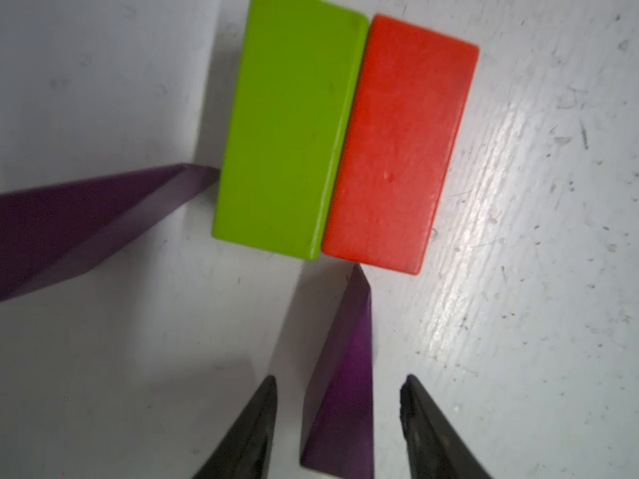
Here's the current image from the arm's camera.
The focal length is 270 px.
Q: Range to pixel 593,350?
A: 10.9 centimeters
Q: Give the depth of pixel 84,409 relative to the camera.
A: 11.7 centimeters
Q: depth of pixel 85,241
A: 7.7 centimeters
